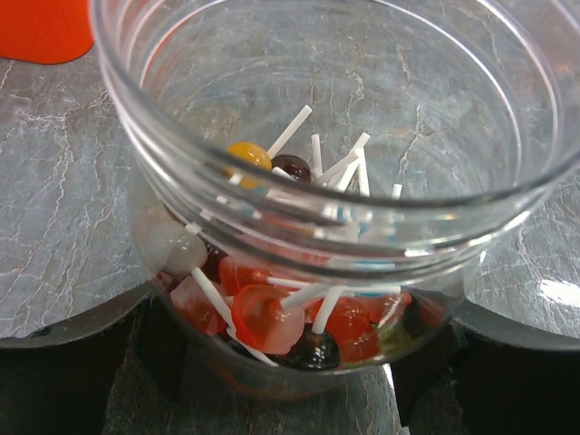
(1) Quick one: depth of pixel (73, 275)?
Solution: 15 cm
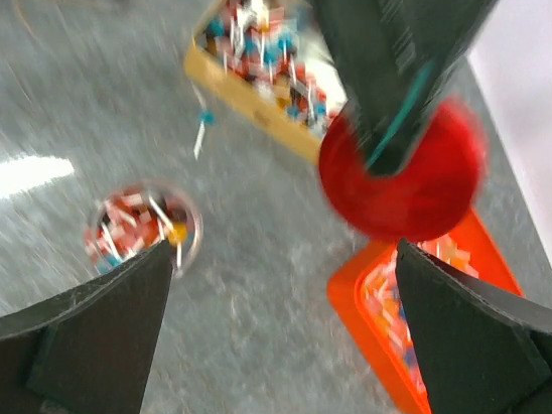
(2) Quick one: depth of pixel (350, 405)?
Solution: 40 cm
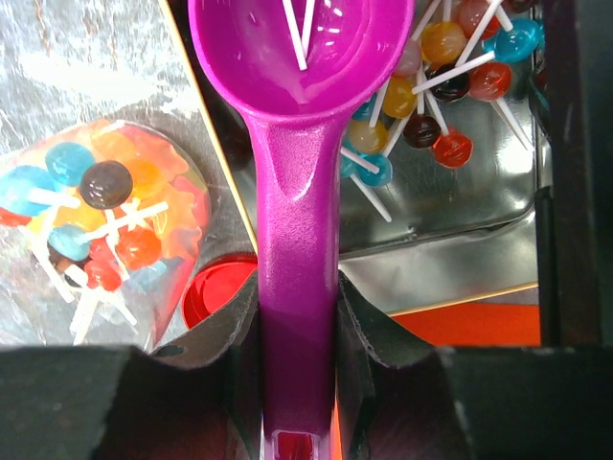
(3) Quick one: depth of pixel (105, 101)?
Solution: 16 cm
